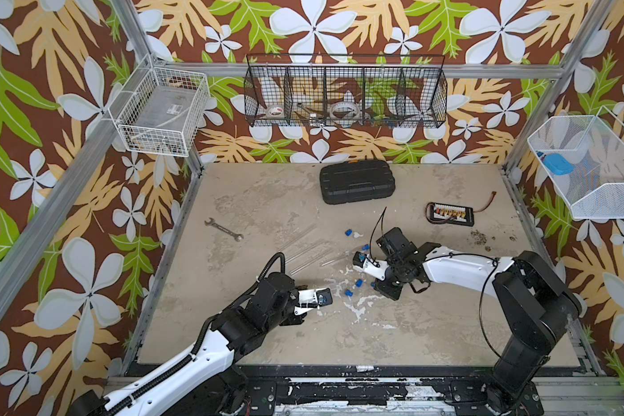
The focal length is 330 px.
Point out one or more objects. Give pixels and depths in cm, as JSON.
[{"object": "small steel wrench", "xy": [211, 222], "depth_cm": 107.6}, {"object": "white wire basket", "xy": [160, 108], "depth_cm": 87.0}, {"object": "white mesh basket", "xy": [602, 173], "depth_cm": 82.6}, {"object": "black wire basket", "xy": [304, 91], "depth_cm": 101.8}, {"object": "battery charging board with wires", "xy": [437, 212], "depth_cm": 107.9}, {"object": "black plastic case", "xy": [351, 181], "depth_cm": 110.2}]
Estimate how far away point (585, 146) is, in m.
0.888
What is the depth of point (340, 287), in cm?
93.4
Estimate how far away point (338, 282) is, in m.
0.944
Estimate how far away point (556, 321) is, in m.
0.478
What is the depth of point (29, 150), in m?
0.578
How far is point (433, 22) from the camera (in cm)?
86.1
